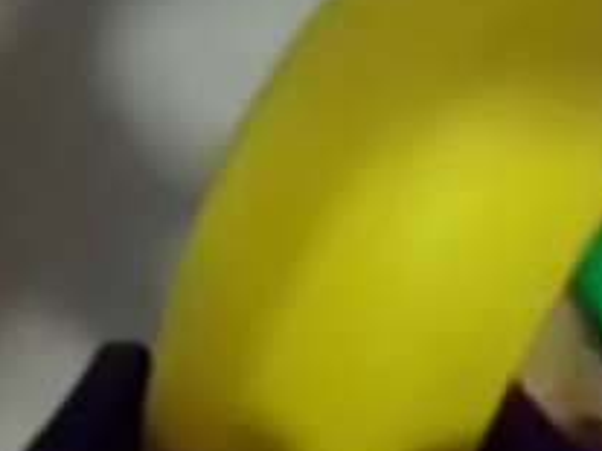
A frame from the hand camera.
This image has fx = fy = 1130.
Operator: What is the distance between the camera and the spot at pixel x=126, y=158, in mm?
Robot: about 363 millimetres
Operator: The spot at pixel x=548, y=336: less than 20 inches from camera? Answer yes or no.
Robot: yes
